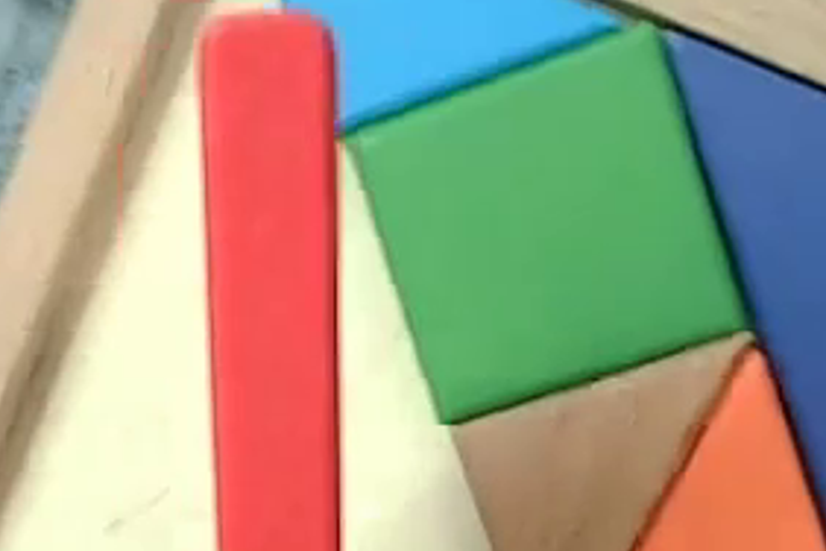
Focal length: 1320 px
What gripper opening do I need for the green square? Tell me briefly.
The span of the green square from edge to edge is 3.3 centimeters.
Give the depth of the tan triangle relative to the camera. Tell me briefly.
In camera coordinates, the tan triangle has a depth of 14.3 centimeters.
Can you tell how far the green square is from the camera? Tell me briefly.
From the lens, the green square is about 13.9 centimeters away.
